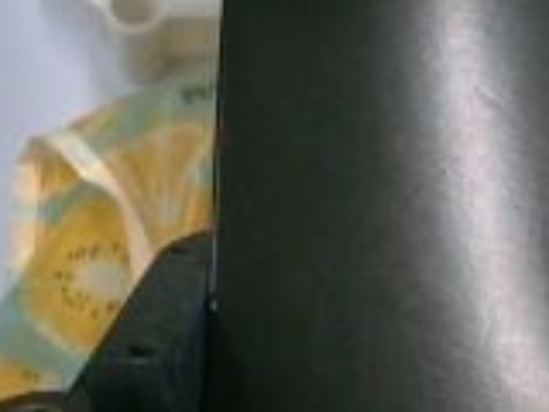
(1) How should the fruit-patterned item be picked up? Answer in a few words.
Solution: Gently, by its pale strap.
(2) Estimate the real-world distance between the point at 80,248 and the point at 413,149. Use a full sentence.
Solution: The real-world distance between the point at 80,248 and the point at 413,149 is approximately 0.148 meters.
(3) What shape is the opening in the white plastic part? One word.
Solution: Round
(4) Quick one: the point at 66,355 or the point at 317,399, which is farther out from the camera? Use a full sentence.
Solution: Ranking the point at 317,399 and the point at 66,355 by depth, the farther comes out as the point at 66,355.
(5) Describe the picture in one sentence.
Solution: A large, shiny black surface fills the right side, with a fruit-patterned item with a pale strap and a white plastic part on a pale surface behind it to the left.
